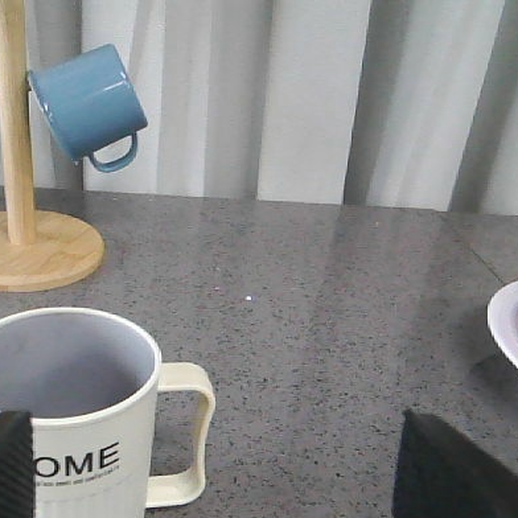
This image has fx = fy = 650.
Question: First claim: the cup is closer to the camera than the blue mug. Second claim: the blue mug is closer to the camera than the cup. Which should be accepted, the second claim or the first claim?
Answer: the first claim

Question: A helper must lay a rope straight from the camera to one object. Which requires the longest rope, the blue mug or the cup?
Answer: the blue mug

Question: Taking max over x of the image's centre point and the cup, which would be picked, the object or the centre?
Answer: the centre

Question: On a centred gripper, which side is a bumper pad against the cup least needed, left or right?
Answer: right

